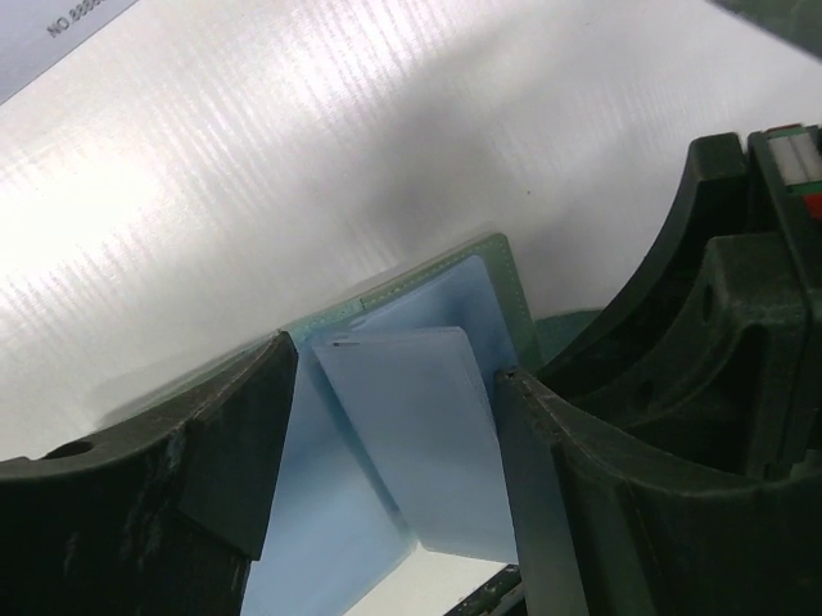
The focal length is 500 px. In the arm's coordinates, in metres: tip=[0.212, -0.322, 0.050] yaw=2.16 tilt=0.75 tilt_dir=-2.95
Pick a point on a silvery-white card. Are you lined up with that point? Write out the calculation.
Silvery-white card: at (41, 31)
Spot straight below the gripper: (384, 368)
Error right in the picture ~ -0.086 m
Error up in the picture ~ 0.096 m
Picture right, in the arm's axes = (cos(yaw), sin(yaw)) = (cos(2.16), sin(2.16)) = (-0.556, 0.831)
Picture up, in the arm's axes = (-sin(yaw), cos(yaw)) = (-0.831, -0.556)
Move = error right * picture right + error up * picture up = -0.086 * (-0.556, 0.831) + 0.096 * (-0.831, -0.556) = (-0.032, -0.125) m
Goal = tip + move = (0.212, -0.322) + (-0.032, -0.125) = (0.180, -0.447) m
Length of the move = sqrt((-0.032)**2 + (-0.125)**2) = 0.129 m
Lined up (within 0.02 m)? 0.129 >= 0.02, so no
